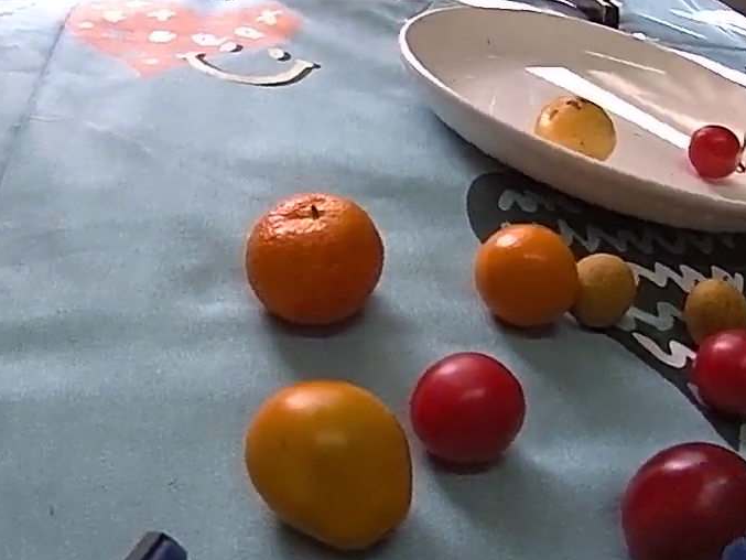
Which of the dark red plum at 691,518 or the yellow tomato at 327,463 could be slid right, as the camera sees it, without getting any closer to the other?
the dark red plum
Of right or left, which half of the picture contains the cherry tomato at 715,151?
right
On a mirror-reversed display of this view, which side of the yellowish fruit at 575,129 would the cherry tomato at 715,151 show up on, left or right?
left
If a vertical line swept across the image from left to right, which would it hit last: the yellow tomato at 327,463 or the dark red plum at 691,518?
the dark red plum
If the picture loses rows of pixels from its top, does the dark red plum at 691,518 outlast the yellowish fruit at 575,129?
yes
